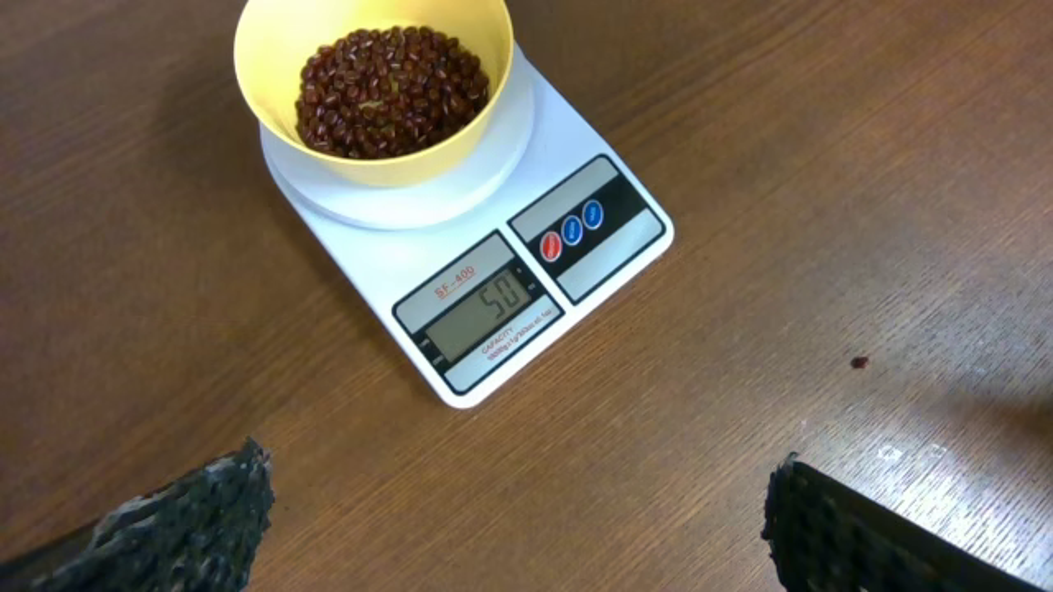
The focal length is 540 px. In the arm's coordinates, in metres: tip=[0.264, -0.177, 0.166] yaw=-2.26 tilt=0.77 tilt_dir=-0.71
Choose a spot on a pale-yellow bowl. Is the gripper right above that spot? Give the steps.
Pale-yellow bowl: pixel (283, 25)
Spot straight below the gripper: (515, 475)
Error right in the image: about -0.113 m
Error up in the image: about 0.198 m
Image right, in the arm's axes = (cos(yaw), sin(yaw)) = (cos(-2.26), sin(-2.26)) = (-0.636, -0.772)
Image up, in the arm's axes = (-sin(yaw), cos(yaw)) = (0.772, -0.636)
Move = error right * image right + error up * image up = -0.113 * (-0.636, -0.772) + 0.198 * (0.772, -0.636) = (0.225, -0.039) m
New position = tip + move = (0.264, -0.177) + (0.225, -0.039) = (0.489, -0.216) m
Length of the move = sqrt(0.225^2 + (-0.039)^2) = 0.228 m
Lined up (within 0.02 m)? 0.228 >= 0.02, so no
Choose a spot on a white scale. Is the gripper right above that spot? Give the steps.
White scale: pixel (481, 280)
Spot straight below the gripper: (515, 475)
Error right in the image: about -0.019 m
Error up in the image: about 0.093 m
Image right, in the arm's axes = (cos(yaw), sin(yaw)) = (cos(-2.26), sin(-2.26)) = (-0.636, -0.772)
Image up, in the arm's axes = (-sin(yaw), cos(yaw)) = (0.772, -0.636)
Move = error right * image right + error up * image up = -0.019 * (-0.636, -0.772) + 0.093 * (0.772, -0.636) = (0.084, -0.044) m
New position = tip + move = (0.264, -0.177) + (0.084, -0.044) = (0.348, -0.221) m
Length of the move = sqrt(0.084^2 + (-0.044)^2) = 0.095 m
Lined up (within 0.02 m)? 0.095 >= 0.02, so no
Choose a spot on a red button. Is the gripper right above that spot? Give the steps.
Red button: pixel (550, 240)
Spot straight below the gripper: (515, 475)
Error right in the image: about 0.016 m
Error up in the image: about 0.116 m
Image right, in the arm's axes = (cos(yaw), sin(yaw)) = (cos(-2.26), sin(-2.26)) = (-0.636, -0.772)
Image up, in the arm's axes = (-sin(yaw), cos(yaw)) = (0.772, -0.636)
Move = error right * image right + error up * image up = 0.016 * (-0.636, -0.772) + 0.116 * (0.772, -0.636) = (0.079, -0.086) m
New position = tip + move = (0.264, -0.177) + (0.079, -0.086) = (0.343, -0.263) m
Length of the move = sqrt(0.079^2 + (-0.086)^2) = 0.117 m
Lined up (within 0.02 m)? 0.117 >= 0.02, so no
